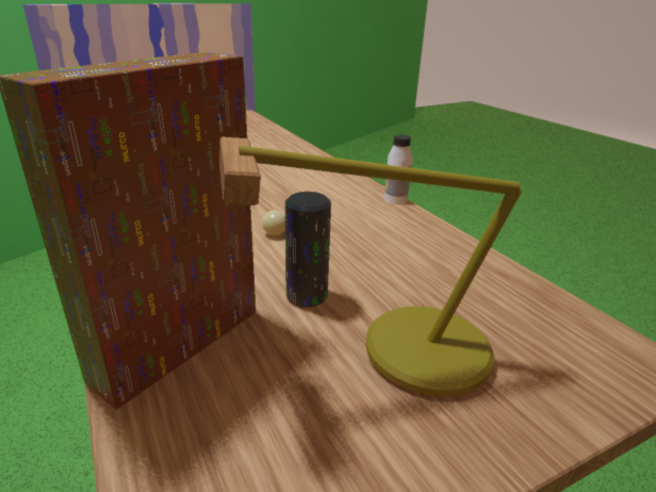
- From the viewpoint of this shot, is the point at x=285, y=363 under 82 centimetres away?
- Yes.
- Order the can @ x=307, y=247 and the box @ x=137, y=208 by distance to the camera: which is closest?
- The box.
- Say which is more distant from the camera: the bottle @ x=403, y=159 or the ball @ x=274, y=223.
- The bottle.
